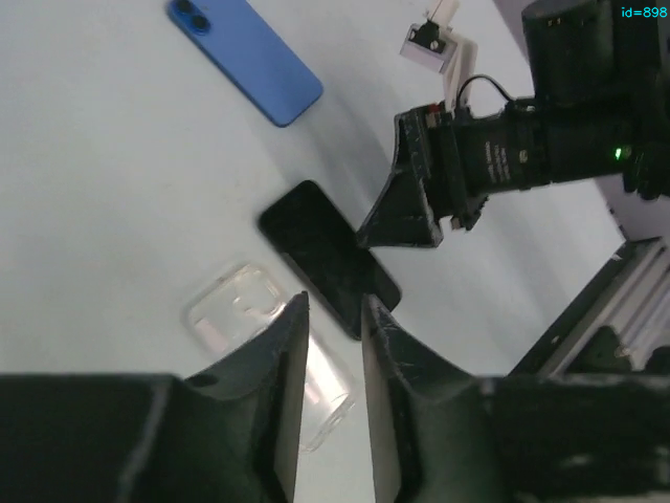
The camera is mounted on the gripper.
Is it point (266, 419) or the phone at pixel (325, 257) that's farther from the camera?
phone at pixel (325, 257)

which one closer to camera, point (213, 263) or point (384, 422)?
point (384, 422)

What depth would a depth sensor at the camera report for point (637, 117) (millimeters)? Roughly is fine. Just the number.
236

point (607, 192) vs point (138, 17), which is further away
point (607, 192)

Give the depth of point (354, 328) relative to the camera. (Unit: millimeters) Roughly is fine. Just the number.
366

